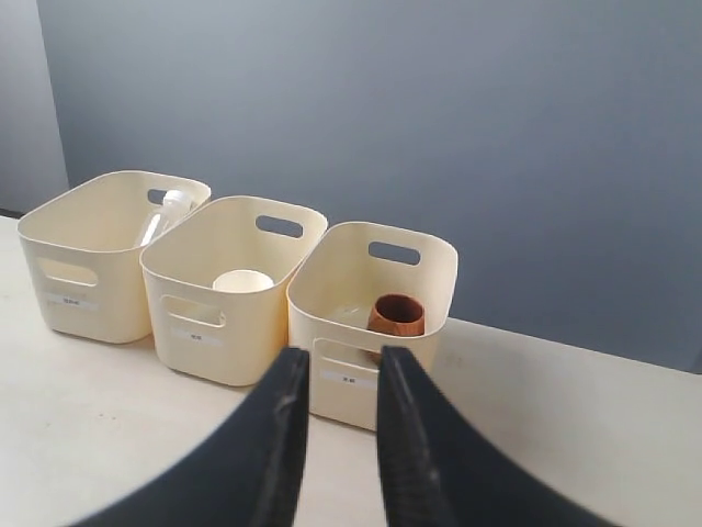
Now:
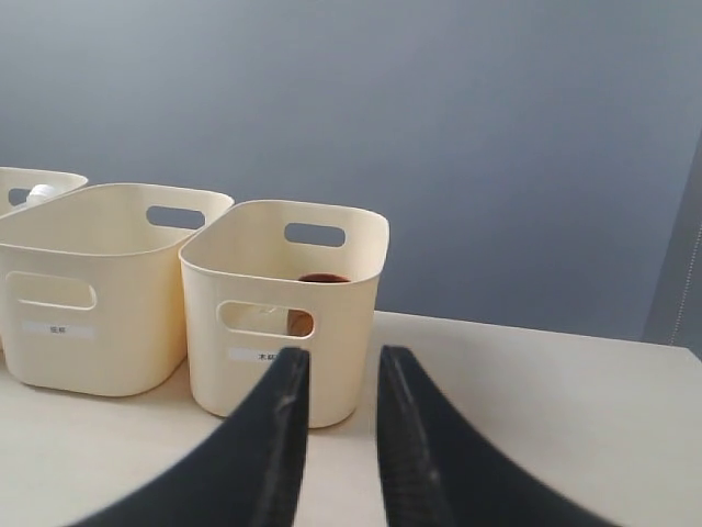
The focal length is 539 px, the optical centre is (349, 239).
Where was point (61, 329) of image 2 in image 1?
[199, 337]
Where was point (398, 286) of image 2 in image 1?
[470, 274]
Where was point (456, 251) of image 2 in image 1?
[529, 250]
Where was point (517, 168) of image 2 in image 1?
[597, 179]
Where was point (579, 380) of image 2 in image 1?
[617, 408]
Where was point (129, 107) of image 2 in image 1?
[240, 99]
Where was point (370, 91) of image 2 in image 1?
[458, 98]
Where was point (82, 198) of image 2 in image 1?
[208, 212]
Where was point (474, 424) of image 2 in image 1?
[514, 443]
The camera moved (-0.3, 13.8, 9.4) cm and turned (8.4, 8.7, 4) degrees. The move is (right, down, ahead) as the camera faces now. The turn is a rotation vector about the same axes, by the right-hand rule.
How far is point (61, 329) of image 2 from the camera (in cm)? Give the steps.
Same point in image 1: (199, 337)
Lens distortion: small
Without the rotation = (199, 337) rotated by (-8.4, -8.7, -4) degrees = (109, 444)
Disparity in y = 444 − 329 = 115 px
Pixels from centre = 444 − 239 = 205 px
Depth = (focal length × move down − pixels from centre × move ahead) / disparity = (539 × 13.8 − 205 × 9.4) / 115 = (7438.2 − 1927) / 115 = 5511.2 / 115 = 47.9 cm
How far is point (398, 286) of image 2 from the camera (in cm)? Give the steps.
Same point in image 1: (470, 274)
Lens distortion: small
Without the rotation = (470, 274) rotated by (-8.4, -8.7, -4) degrees = (393, 347)
Disparity in y = 347 − 286 = 61 px
Pixels from centre = 347 − 239 = 108 px
Depth = (focal length × move down − pixels from centre × move ahead) / disparity = (539 × 13.8 − 108 × 9.4) / 61 = (7438.2 − 1015.2) / 61 = 6423 / 61 = 105.3 cm
